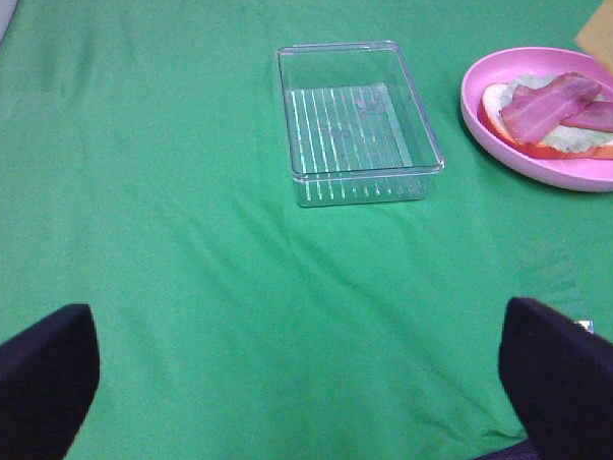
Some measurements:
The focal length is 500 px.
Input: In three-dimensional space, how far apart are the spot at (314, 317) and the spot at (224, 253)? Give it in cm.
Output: 9.5 centimetres
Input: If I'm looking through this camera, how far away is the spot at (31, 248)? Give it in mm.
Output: 423 millimetres
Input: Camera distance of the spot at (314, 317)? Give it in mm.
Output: 395 millimetres
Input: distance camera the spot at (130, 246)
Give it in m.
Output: 0.427 metres
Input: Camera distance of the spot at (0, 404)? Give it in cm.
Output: 8.4 centimetres
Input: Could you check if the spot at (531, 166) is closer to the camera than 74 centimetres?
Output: Yes
